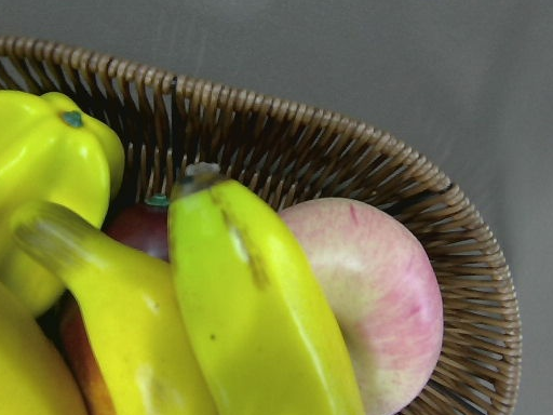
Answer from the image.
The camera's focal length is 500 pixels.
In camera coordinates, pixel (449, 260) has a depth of 8.1 inches.
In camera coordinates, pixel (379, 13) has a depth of 8.2 inches.
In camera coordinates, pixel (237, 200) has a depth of 5.1 inches.
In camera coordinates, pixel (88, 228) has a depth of 5.7 inches.
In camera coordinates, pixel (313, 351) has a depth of 4.7 inches.
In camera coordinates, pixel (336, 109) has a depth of 8.6 inches.
